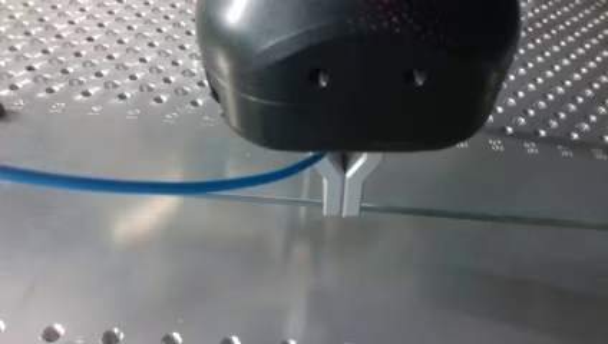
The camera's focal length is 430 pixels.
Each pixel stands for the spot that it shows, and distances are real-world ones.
**How distant is point column 38, row 242 from point column 591, row 182? Tell me briefly.**
It's about 26.2 centimetres.

**From this vantage point, how far off is point column 135, row 159? Tell me briefly.**
It's 21.1 centimetres away.

**Estimate the true distance between point column 514, row 201 and point column 48, row 53. Tell me briefly.**
~28.1 centimetres

**What's the camera's distance to point column 432, row 158? Tell me briefly.**
I'd say 23.1 centimetres.

